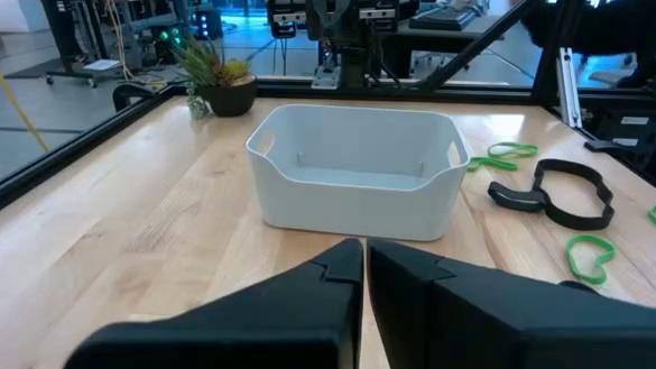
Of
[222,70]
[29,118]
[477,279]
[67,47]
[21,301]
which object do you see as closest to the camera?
[477,279]

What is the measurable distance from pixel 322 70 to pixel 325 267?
0.781 meters

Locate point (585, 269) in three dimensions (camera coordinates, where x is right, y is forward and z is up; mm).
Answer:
(218, 305, -72)

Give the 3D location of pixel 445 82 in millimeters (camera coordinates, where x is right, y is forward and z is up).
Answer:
(239, 741, 208)

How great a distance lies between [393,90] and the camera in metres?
0.698

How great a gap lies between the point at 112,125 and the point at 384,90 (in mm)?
470

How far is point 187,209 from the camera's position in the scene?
1.243 feet

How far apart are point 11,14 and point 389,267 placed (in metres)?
5.273

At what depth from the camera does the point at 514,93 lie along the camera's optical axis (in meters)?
0.697

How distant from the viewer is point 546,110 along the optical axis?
66.2 cm

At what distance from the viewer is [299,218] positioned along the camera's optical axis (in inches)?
13.30

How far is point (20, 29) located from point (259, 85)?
15.264 feet

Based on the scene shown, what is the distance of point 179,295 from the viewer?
277mm

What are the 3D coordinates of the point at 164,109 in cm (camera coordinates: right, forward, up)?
(-29.4, 64.9, 13.5)

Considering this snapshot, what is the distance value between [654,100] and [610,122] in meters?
0.075

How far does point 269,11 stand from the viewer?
520 millimetres

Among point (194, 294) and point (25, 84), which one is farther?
point (25, 84)

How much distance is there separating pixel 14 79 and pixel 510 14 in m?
4.684

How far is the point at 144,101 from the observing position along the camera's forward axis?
640mm

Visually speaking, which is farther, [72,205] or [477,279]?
[72,205]

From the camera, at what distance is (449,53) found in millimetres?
1103

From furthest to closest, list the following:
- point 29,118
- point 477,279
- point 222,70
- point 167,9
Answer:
1. point 167,9
2. point 29,118
3. point 222,70
4. point 477,279

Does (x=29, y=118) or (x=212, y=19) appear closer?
(x=29, y=118)
